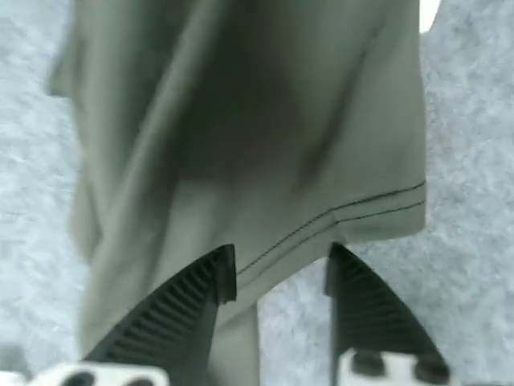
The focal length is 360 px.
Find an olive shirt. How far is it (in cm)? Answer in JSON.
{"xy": [257, 121], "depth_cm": 16.7}
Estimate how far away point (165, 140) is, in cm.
17.1
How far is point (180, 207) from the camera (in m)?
0.182
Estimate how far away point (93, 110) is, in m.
0.173
